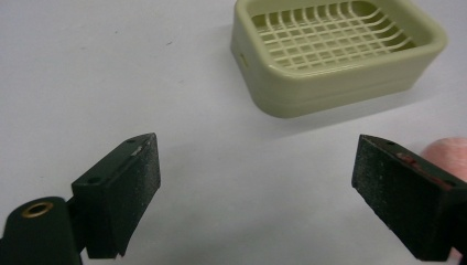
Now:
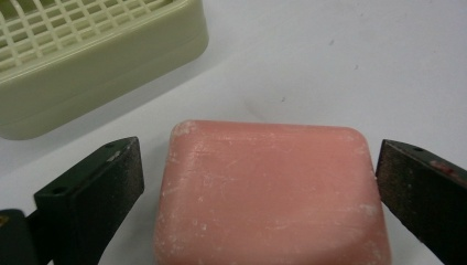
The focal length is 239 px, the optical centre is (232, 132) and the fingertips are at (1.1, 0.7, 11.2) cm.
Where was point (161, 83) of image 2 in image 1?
[380, 102]
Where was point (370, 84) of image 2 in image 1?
out of view
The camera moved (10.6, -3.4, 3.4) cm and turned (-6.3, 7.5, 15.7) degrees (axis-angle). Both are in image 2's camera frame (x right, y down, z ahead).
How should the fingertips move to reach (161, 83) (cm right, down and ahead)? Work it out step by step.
Same point in image 1: (380, 102)
Lens distortion: small
Without the rotation = (380, 102) rotated by (6.3, -7.5, -15.7) degrees = (327, 44)
Parallax in x = 327 - 161 = 166 px
Pixels from centre = 327 - 232 = 95 px
Depth = (focal length × move right - pixels from centre × move ahead) / parallax = (239 × 10.6 - 95 × 3.4) / 166 = (2533.4 - 323) / 166 = 2210.4 / 166 = 13.3 cm
Right of the camera = (x - centre x) × depth / focal length = (161 - 232) × 13.3 / 239 = -4.0 cm
Down from the camera = (y - centre y) × depth / focal length = (83 - 132) × 13.3 / 239 = -2.7 cm
From the fingertips = (right, down, depth) - fingertips = (-4.0, -2.7, 13.3) - (1.1, 0.7, 11.2) = (-5.1, -3.4, 2.1) cm
Between the fingers? no
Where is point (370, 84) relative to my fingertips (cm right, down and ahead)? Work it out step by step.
Same point in image 1: out of view, so can't triangulate
Depth by eye ≈ 13.4 cm
Right of the camera = (x - centre x) × depth / focal length = (370 - 232) × 13.4 / 239 = 7.7 cm
Down from the camera = (y - centre y) × depth / focal length = (84 - 132) × 13.4 / 239 = -2.7 cm
From the fingertips = (right, down, depth) - fingertips = (7.7, -2.7, 13.4) - (1.1, 0.7, 11.2) = (6.6, -3.4, 2.2) cm
Between the fingers? no
